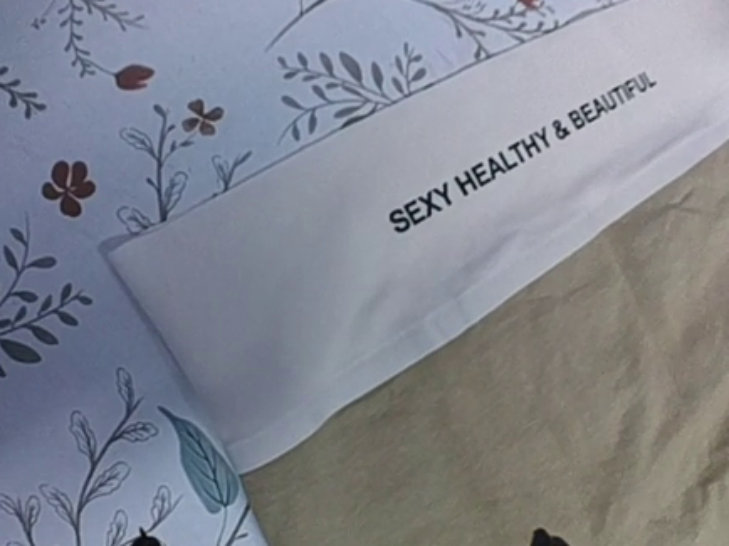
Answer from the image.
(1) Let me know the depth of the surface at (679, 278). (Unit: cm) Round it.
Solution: Around 20 cm
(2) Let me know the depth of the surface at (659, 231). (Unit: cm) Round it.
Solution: Around 20 cm
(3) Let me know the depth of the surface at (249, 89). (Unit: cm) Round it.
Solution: Around 17 cm
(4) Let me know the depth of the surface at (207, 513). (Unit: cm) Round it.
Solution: Around 16 cm
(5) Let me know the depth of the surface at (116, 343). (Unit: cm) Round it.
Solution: Around 15 cm
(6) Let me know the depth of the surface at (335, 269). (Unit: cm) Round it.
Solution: Around 17 cm
